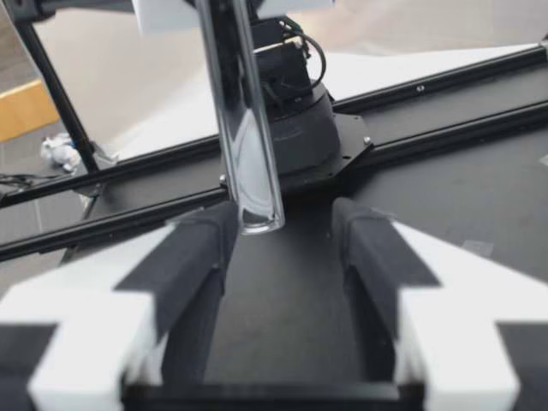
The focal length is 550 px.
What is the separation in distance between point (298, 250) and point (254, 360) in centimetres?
15.4

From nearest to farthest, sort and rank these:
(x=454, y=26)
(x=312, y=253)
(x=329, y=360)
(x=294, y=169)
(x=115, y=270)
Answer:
(x=115, y=270)
(x=329, y=360)
(x=312, y=253)
(x=294, y=169)
(x=454, y=26)

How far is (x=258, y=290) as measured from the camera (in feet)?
1.76

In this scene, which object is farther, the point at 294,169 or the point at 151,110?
the point at 151,110

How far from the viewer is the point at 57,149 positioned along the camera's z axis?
10.537 feet

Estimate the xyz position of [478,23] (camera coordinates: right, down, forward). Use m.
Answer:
(0.339, -0.311, 0.892)

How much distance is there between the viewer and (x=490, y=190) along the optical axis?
0.59 m

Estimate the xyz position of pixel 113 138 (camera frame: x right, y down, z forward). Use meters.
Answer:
(-0.261, -0.125, 0.904)

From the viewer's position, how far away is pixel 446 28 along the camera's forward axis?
905mm

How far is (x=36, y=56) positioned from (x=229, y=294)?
0.48 meters

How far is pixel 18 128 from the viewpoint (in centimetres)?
385.6

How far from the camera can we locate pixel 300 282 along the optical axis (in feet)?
1.74

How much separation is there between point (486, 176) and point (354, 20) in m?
0.43

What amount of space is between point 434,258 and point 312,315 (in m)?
0.42

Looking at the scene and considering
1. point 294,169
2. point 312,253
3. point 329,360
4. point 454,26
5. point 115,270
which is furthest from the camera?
point 454,26

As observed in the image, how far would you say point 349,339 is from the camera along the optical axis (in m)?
0.45

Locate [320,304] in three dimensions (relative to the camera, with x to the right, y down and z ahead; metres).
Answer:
(0.045, 0.083, 0.496)

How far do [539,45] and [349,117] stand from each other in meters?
0.33

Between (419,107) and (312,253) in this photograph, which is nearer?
(312,253)

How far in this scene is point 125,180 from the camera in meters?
0.86

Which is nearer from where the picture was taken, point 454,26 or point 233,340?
point 233,340

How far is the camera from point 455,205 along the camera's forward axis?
58.2cm

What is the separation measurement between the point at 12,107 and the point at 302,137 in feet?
12.09
